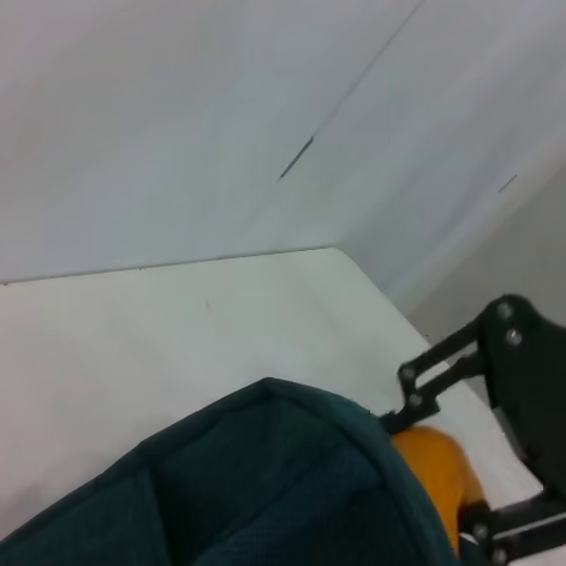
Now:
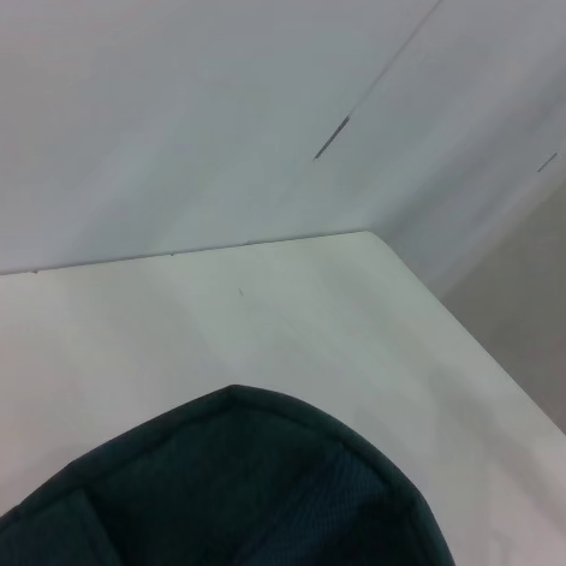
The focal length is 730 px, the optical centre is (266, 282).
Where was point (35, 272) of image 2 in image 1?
[4, 284]
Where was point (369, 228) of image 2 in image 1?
[335, 245]
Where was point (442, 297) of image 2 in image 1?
[408, 313]
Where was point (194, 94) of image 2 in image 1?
[162, 114]
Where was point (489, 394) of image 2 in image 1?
[449, 407]
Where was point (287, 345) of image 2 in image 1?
[253, 357]
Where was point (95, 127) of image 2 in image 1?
[66, 145]
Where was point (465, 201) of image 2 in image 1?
[428, 219]
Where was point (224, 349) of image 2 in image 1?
[190, 361]
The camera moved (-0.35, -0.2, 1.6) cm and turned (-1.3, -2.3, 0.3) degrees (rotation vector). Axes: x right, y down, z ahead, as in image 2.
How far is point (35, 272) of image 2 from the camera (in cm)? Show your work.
Match in image 1: (4, 284)
Lens distortion: small
Corrected for the turn = (4, 284) rotated by (1.3, 2.3, -0.3) degrees = (37, 269)
Shift in y = 269 - 272 = -3 px, too small to triangulate
Depth ≈ 46.6 cm
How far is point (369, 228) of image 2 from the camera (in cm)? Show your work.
Match in image 1: (335, 245)
Lens distortion: small
Corrected for the turn = (335, 245) rotated by (1.3, 2.3, -0.3) degrees = (365, 228)
Shift in x = 365 - 369 = -4 px, too small to triangulate
Depth ≈ 85.0 cm
